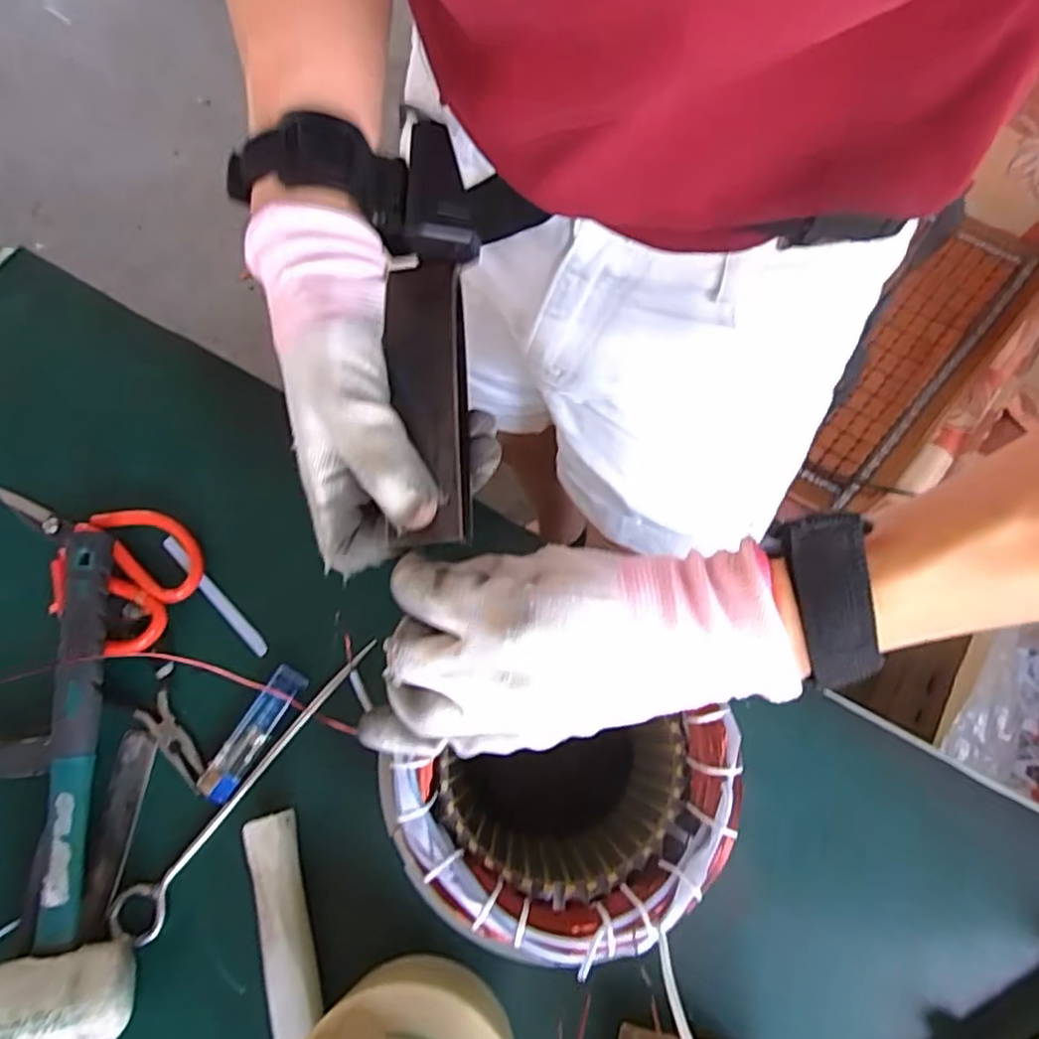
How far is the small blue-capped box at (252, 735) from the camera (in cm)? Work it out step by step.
Opposite edges: (297, 671), (206, 799)
Real span ≈ 9.9 cm
Span in the image = sqrt((297 - 206)^2 + (799 - 671)^2) = 157 px
Focal length ≈ 660 px
Distance = focal length * real span / span in the image = 660 * 9.9 / 157 = 41.6 cm
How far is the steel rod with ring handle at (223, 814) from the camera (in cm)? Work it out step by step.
Opposite edges: (367, 642), (137, 949)
Real span ≈ 23.9 cm
Span in the image = sqrt((367 - 137)^2 + (949 - 642)^2) = 384 px
Distance = focal length * real span / span in the image = 660 * 23.9 / 384 = 41.1 cm
